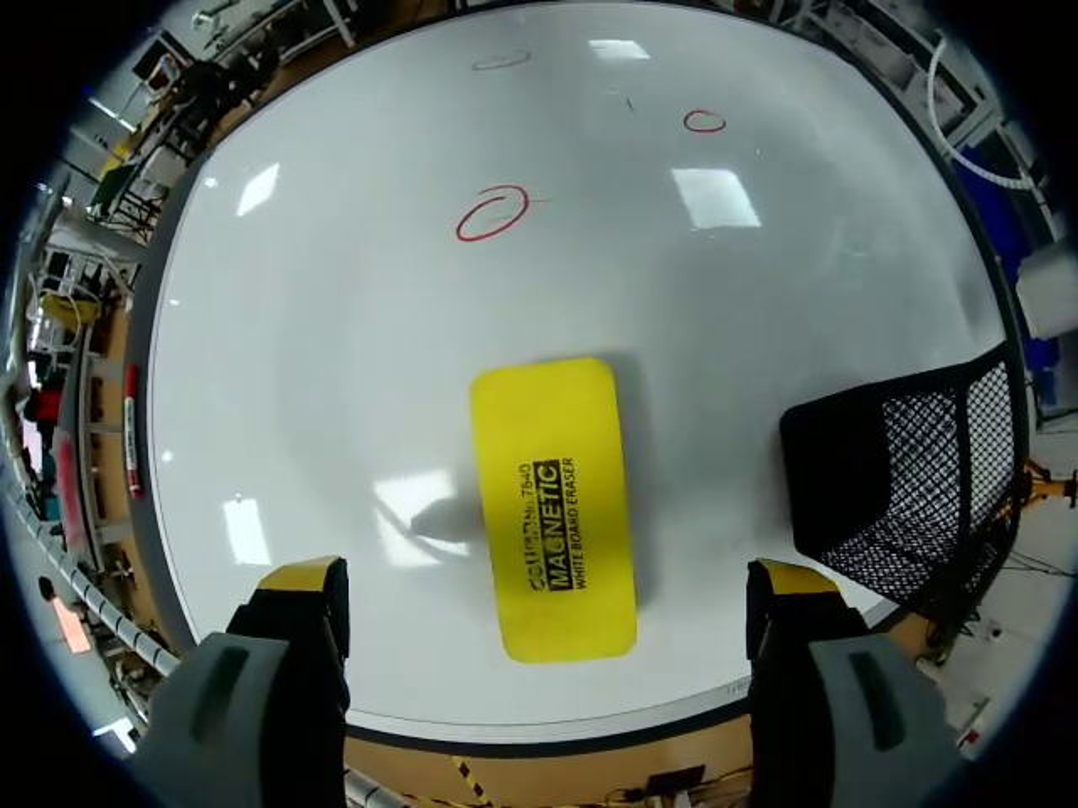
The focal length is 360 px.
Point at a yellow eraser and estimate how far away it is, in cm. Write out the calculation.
Location: (544, 419)
Edge pixels: (486, 519), (626, 504)
Size in pixels = √((626 − 486)² + (519 − 504)²) = 141 px
True size ≈ 4.7 cm
Depth = focal length × true size ÷ size in pixels = 360 × 4.7 ÷ 141 = 12.0 cm
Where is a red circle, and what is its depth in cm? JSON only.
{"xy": [526, 201], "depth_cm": 15.1}
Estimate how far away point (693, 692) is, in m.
0.128
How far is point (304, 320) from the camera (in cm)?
15.5
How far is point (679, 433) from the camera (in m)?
0.139
